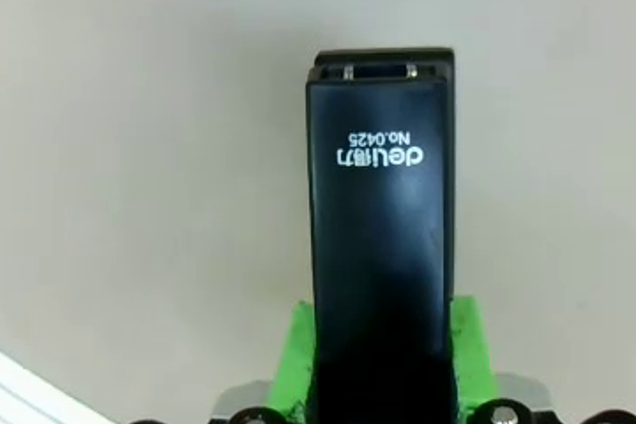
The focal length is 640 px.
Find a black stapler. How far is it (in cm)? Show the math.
Pixel: (378, 207)
Opposite edges: (312, 302), (450, 300)
Size in the image = √((450 - 312)² + (302 - 300)²) = 138 px
True size ≈ 2.8 cm
Depth = focal length × true size / size in the image = 640 × 2.8 / 138 = 13.0 cm
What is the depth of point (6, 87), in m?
0.249
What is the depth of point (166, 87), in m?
0.257
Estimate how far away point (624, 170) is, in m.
0.288
